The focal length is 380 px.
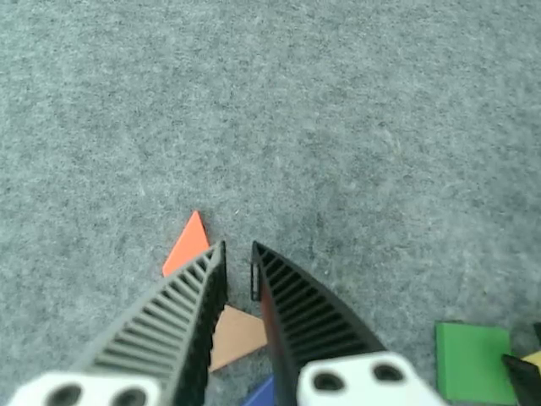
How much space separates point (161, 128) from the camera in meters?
0.223

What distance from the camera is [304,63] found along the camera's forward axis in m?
0.256

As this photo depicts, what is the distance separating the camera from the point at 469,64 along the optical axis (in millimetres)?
275

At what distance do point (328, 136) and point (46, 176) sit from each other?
6.32 inches

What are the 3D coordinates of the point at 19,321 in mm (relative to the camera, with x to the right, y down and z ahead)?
(-114, 54, 175)

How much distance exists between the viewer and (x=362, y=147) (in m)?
0.236

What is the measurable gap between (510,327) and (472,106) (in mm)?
144

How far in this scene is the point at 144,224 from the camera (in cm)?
20.0

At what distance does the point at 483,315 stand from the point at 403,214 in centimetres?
6.7

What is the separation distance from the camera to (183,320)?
96 millimetres

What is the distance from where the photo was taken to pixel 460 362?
0.187 metres

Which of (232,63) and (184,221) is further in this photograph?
(232,63)

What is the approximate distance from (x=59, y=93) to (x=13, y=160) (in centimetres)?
4.7

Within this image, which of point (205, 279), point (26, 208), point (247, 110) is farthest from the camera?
point (247, 110)

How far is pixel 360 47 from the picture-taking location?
268 mm

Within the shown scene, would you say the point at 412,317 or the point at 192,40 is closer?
the point at 412,317

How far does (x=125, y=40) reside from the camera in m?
0.244

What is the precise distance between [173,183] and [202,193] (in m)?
0.017

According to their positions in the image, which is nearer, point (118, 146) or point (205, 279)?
point (205, 279)

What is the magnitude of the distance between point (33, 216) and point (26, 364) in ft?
0.233

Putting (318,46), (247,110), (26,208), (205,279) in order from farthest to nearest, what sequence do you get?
(318,46), (247,110), (26,208), (205,279)

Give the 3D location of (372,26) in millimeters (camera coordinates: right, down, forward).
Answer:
(75, -128, 277)

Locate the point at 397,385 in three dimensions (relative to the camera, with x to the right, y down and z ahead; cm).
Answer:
(2.4, 3.4, 7.3)
